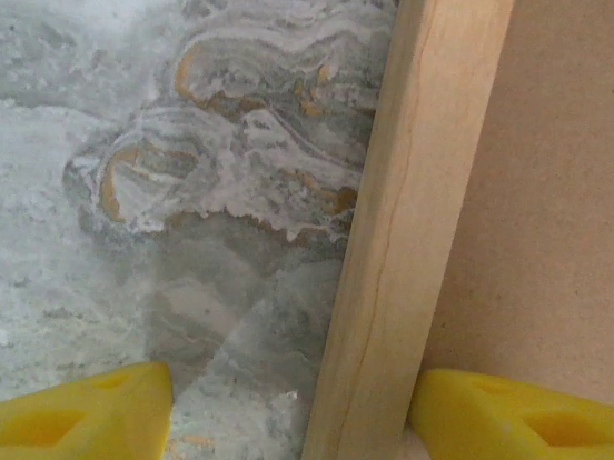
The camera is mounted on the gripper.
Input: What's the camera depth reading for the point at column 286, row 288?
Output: Roughly 9.2 cm.
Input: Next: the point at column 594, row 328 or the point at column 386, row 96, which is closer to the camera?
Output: The point at column 386, row 96 is closest.
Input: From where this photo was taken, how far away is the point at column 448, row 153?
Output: 7.8 cm from the camera.
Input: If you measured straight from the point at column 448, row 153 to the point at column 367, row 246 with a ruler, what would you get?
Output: About 2.2 cm.
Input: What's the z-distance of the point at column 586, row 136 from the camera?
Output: 9.3 cm, roughly.
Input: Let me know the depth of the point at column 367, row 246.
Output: Estimated at 8.0 cm.
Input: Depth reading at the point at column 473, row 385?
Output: About 7.9 cm.
